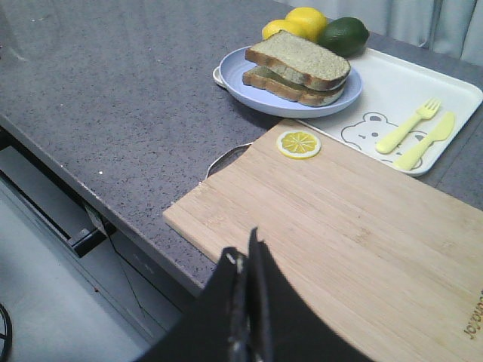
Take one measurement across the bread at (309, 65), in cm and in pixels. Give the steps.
Actual span: about 14.1 cm
Opposite edges: (261, 42), (343, 82)
Apparent span = sqrt((343 - 261)^2 + (82 - 42)^2) = 91 px
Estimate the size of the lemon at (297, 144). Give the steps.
Actual span: about 5.9 cm
Opposite edges: (276, 144), (321, 144)
Apparent span = 321 - 276 = 45 px
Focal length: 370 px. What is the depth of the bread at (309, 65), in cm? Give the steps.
Distance from the camera = focal length * actual span / apparent span = 370 * 14.1 / 91 = 57.3 cm
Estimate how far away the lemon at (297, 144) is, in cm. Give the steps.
Distance from the camera = focal length * actual span / apparent span = 370 * 5.9 / 45 = 48.5 cm
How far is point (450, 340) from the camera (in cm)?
31.6
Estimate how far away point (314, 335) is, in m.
0.07
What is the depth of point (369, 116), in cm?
56.4
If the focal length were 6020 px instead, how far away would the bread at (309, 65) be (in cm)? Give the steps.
Distance from the camera = focal length * actual span / apparent span = 6020 * 14.1 / 91 = 932.8 cm
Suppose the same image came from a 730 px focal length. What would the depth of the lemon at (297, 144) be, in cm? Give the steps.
Distance from the camera = focal length * actual span / apparent span = 730 * 5.9 / 45 = 95.7 cm
